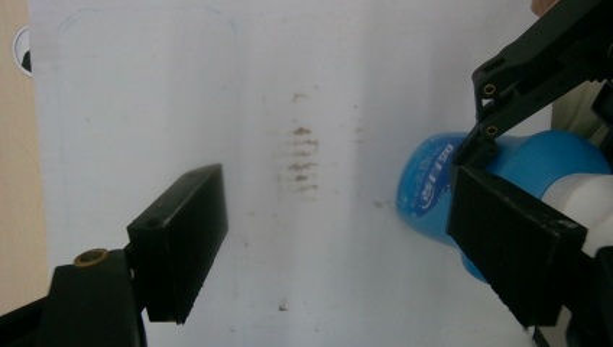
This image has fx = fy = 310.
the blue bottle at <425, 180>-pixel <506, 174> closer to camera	Pixel <506, 174>.
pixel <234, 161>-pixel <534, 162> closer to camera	Pixel <534, 162>.
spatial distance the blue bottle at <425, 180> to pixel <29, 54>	407 millimetres.
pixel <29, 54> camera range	323 millimetres.
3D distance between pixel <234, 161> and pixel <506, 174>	228 millimetres.
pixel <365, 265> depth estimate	313 millimetres.
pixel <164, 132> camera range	307 millimetres.
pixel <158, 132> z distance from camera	307 millimetres.
